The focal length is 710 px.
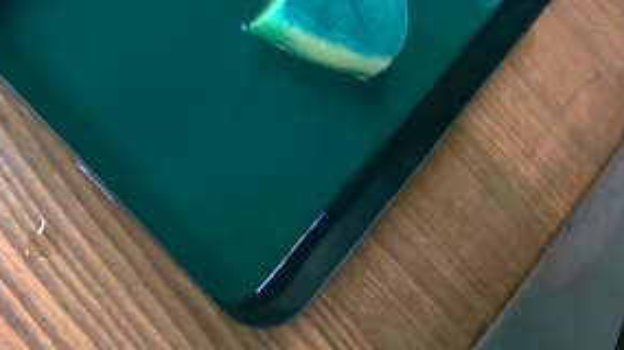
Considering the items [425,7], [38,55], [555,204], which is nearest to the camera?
[38,55]

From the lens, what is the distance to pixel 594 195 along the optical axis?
1.339ft

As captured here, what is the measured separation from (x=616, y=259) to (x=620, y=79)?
10.7 centimetres

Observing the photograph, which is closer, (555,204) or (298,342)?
(298,342)

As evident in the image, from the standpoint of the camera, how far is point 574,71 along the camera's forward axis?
1.367ft

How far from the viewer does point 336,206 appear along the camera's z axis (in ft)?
1.10

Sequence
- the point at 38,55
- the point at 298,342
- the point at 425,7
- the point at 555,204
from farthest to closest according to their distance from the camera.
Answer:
the point at 555,204
the point at 425,7
the point at 298,342
the point at 38,55

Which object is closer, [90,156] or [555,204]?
[90,156]

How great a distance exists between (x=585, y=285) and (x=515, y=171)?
72 mm

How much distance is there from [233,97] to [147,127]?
0.04 meters

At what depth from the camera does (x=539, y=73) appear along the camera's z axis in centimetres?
40.5

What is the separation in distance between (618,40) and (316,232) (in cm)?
23.8

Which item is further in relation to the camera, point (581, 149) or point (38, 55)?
point (581, 149)

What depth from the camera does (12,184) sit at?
27.7 centimetres

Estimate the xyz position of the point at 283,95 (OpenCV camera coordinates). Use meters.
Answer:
(-0.014, -0.038, 0.330)

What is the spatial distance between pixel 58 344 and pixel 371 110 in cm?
17.6

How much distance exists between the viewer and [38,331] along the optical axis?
276mm

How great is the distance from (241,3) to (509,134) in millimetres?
163

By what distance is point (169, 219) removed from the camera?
0.990 ft

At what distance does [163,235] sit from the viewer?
0.30 meters

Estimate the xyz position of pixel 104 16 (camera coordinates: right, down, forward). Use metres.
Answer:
(-0.090, -0.068, 0.296)

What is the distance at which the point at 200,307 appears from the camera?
30.5 centimetres

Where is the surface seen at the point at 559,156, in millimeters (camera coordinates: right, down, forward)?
(135, -11, 403)
